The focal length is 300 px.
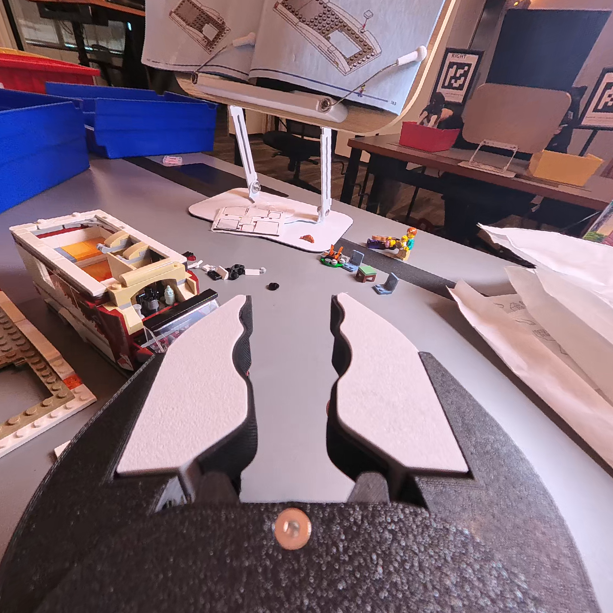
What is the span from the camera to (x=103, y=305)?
171mm

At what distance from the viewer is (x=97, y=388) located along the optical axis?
0.189 m

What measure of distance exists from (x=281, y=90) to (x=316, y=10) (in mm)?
73

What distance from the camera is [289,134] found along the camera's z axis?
8.062ft

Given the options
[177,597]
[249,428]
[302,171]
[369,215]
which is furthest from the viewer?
[302,171]

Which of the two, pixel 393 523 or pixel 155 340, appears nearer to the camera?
pixel 393 523

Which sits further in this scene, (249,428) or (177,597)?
(249,428)

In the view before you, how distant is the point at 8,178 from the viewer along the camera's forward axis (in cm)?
35.8

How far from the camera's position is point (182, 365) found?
0.086 metres

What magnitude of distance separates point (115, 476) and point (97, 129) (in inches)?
27.83

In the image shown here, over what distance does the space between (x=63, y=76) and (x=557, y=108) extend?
162.5 centimetres

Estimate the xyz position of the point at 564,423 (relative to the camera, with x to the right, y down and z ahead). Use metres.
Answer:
(0.190, 0.088, 0.232)

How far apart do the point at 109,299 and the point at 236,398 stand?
0.145 meters

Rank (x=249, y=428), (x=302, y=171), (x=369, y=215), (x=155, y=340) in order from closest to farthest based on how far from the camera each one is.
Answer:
(x=249, y=428) < (x=155, y=340) < (x=369, y=215) < (x=302, y=171)

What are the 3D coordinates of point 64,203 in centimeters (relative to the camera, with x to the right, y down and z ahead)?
(-33.6, -14.0, 40.4)

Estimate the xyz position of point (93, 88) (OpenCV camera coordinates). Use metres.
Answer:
(-0.486, -0.490, 0.676)

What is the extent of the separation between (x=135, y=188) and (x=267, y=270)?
0.319m

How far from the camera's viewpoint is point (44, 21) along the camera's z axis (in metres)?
4.115

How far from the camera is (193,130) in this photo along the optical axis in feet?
2.319

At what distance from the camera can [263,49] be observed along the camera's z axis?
1.047 feet

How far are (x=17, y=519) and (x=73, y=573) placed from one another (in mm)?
145

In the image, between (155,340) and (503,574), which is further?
(155,340)

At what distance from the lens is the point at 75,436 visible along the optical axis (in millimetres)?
159
